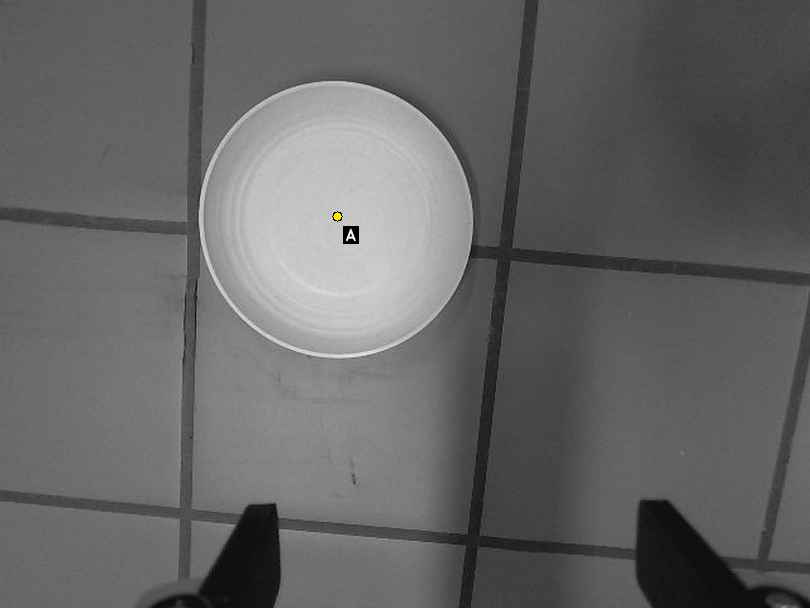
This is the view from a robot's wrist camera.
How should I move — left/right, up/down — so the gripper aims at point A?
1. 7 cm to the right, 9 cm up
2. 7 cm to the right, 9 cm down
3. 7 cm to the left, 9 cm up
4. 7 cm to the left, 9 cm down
3
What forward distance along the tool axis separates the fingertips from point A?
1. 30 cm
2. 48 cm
1
